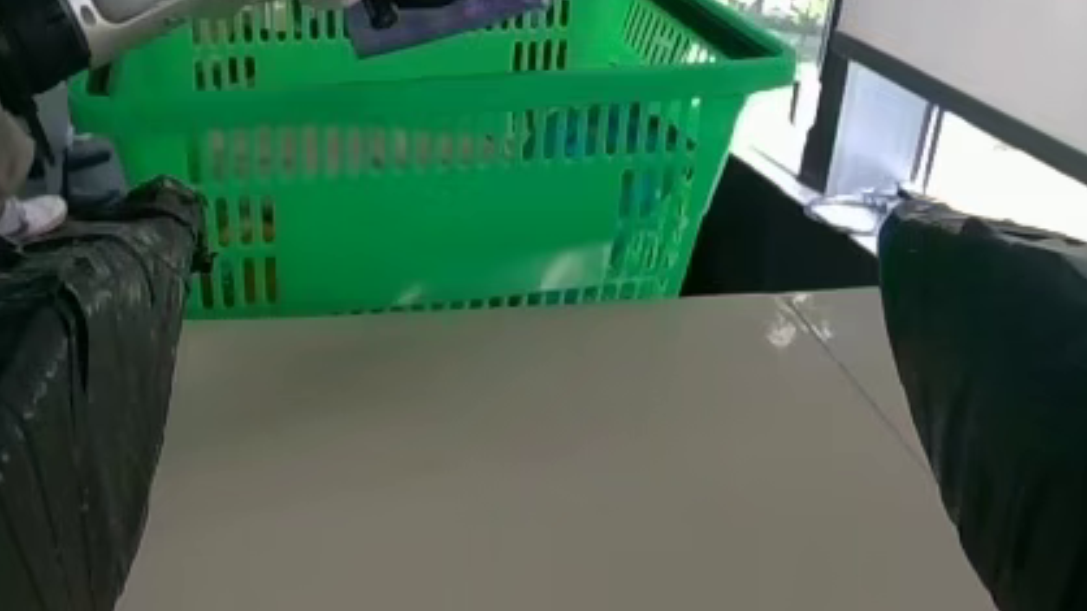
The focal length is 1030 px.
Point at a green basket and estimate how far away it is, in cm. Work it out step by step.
Pixel: (531, 159)
Endpoints: (121, 157), (736, 115)
Size in the image = √((736 - 121)² + (157 - 115)²) = 616 px
Actual size ≈ 31.8 cm
Depth = focal length × actual size / size in the image = 1030 × 31.8 / 616 = 53.2 cm
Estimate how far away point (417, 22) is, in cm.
54.4
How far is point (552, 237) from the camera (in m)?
0.568
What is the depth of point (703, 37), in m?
0.633
